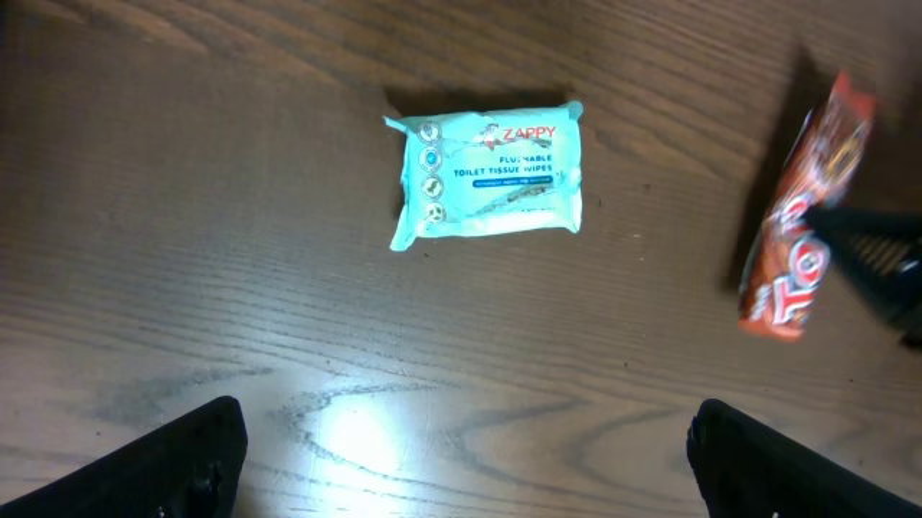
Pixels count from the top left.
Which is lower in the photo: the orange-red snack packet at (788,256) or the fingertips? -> the fingertips
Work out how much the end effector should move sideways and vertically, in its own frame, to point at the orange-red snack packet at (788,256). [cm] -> right by 23.1 cm, down by 7.1 cm
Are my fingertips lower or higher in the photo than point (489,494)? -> higher
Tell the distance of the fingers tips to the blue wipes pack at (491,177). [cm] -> 19.8 cm
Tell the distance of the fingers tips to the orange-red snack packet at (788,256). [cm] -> 33.2 cm
